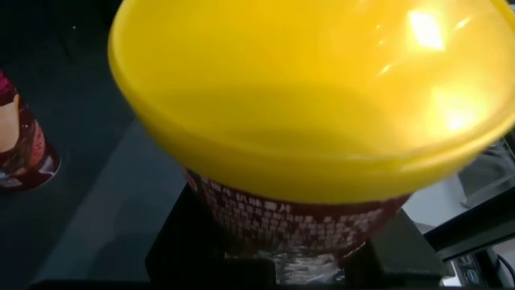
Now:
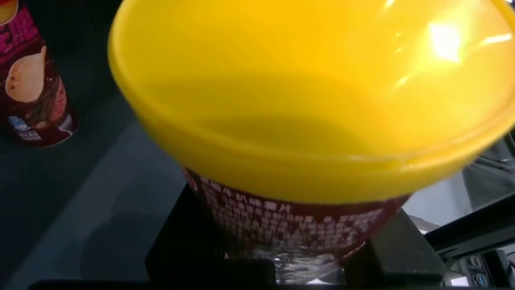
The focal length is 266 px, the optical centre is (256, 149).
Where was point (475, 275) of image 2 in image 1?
[466, 271]
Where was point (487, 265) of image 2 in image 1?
[477, 261]
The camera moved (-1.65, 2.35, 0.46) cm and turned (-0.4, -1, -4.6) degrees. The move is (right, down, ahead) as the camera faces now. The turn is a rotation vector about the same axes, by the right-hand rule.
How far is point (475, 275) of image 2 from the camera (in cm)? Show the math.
In image 1: (466, 271)
Lens distortion: small
With the camera's turn undone = (466, 271) rotated by (0.4, 1, 4.6) degrees = (462, 287)
Shift in x = 462 − 475 = -13 px
Pixels from centre = 462 − 256 = 206 px
Depth = (focal length × move right − pixels from centre × move ahead) / shift = (266 × (-1.65) − 206 × 0.46) / (-13) = (-438.9 − 94.76) / (-13) = -533.66 / (-13) = 41.1 cm
